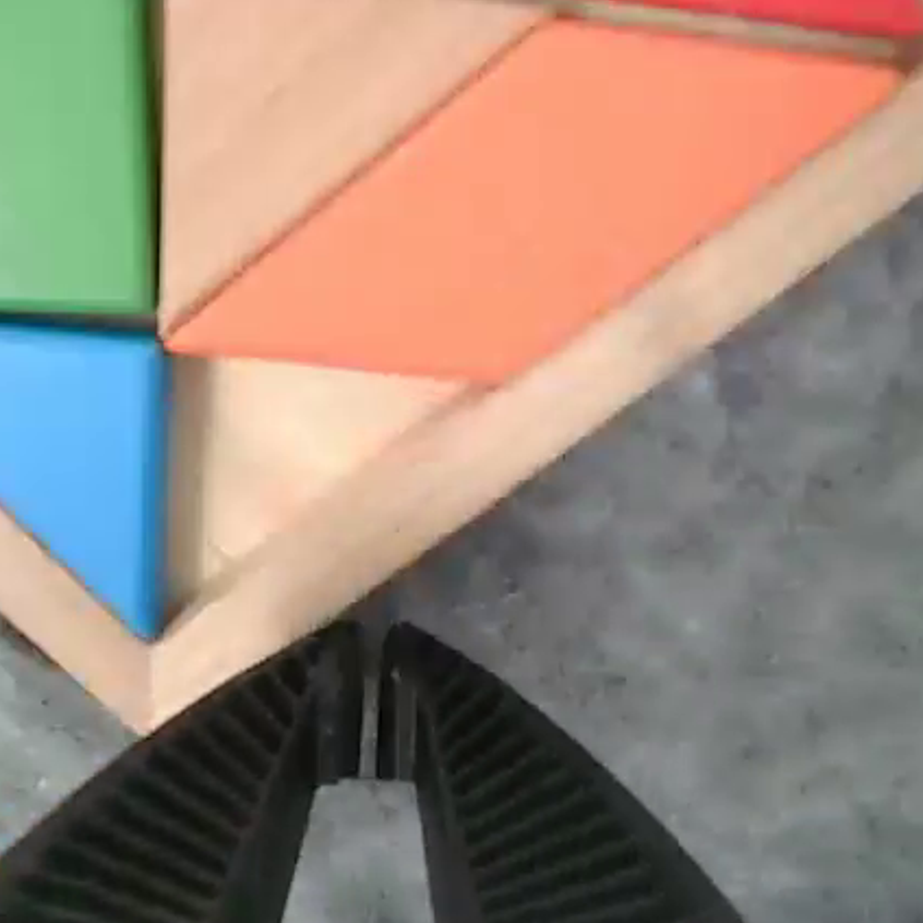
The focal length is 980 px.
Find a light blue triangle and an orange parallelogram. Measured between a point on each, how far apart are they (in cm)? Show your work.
Light blue triangle: at (46, 411), depth ≈ 10.4 cm
Orange parallelogram: at (605, 147), depth ≈ 9.6 cm
Gap in the image plane ≈ 6.3 cm
Depth gap = 10.4 − 9.6 = 0.8 cm
Total distance = √(gap in the image plane² + depth gap²) = √(6.3² + 0.8²) = 6.4 cm
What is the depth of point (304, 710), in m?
0.104
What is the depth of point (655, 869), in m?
0.084
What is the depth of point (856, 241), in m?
0.109
